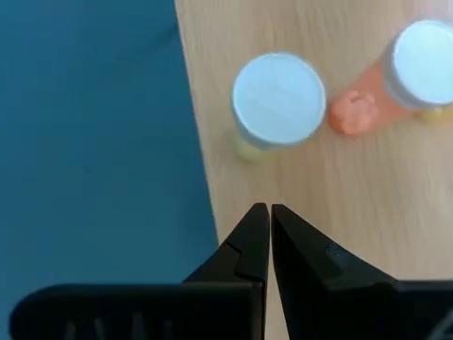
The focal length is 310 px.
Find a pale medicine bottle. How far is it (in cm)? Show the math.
Location: (276, 99)
Edges: (275, 53), (282, 146)
Size in pixels = √((282 − 275)² + (146 − 53)²) = 93 px
Actual size ≈ 2.7 cm
Distance = focal length × actual size ÷ size in pixels = 310 × 2.7 ÷ 93 = 9.0 cm
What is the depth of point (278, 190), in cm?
14.7
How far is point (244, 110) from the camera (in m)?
0.09
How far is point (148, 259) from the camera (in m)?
0.28
